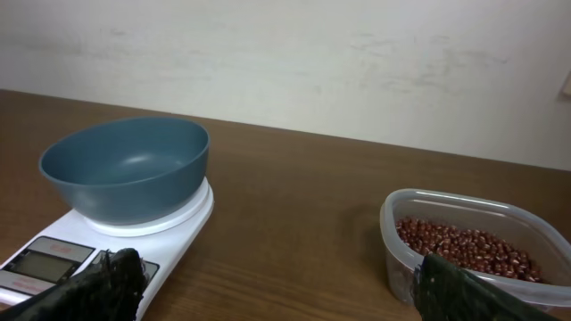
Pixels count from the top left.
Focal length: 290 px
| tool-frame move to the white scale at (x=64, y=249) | left: 22.1 cm, down: 13.1 cm, forward: 15.2 cm |
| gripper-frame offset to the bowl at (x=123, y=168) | left: 21.4 cm, down: 9.9 cm, forward: 27.0 cm |
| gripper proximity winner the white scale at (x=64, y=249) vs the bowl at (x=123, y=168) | the white scale |
